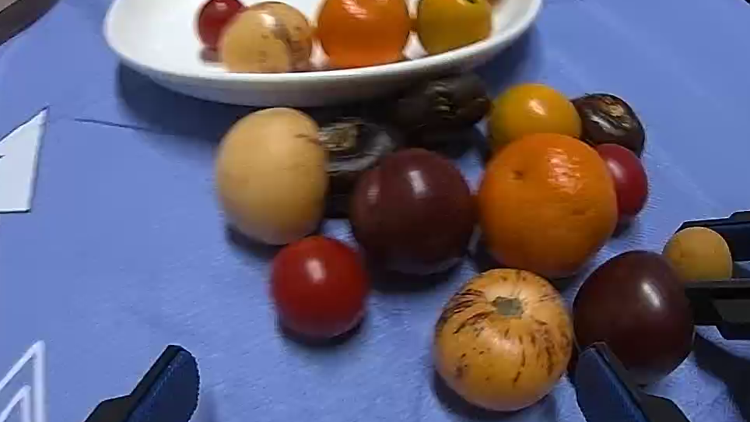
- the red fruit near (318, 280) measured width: 1 inch.
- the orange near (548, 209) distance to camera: 5 inches.
